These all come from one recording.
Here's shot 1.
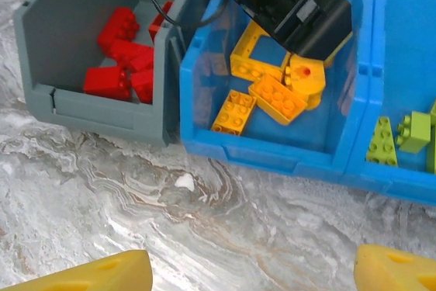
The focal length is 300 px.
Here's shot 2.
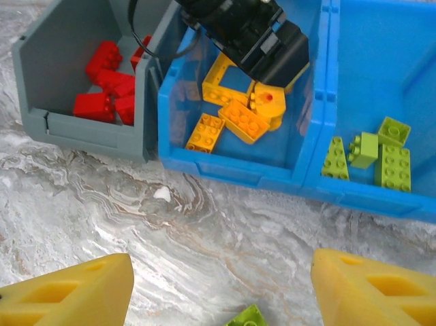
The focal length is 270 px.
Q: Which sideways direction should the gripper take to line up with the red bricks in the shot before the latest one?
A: left
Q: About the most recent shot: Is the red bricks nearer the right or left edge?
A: left
